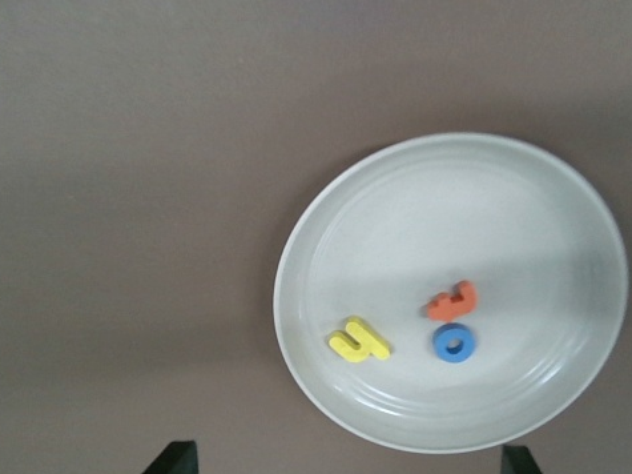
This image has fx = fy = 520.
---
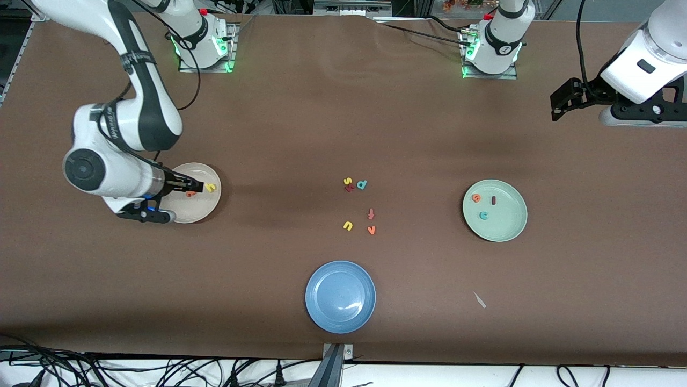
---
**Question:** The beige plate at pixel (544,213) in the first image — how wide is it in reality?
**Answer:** roughly 0.197 m

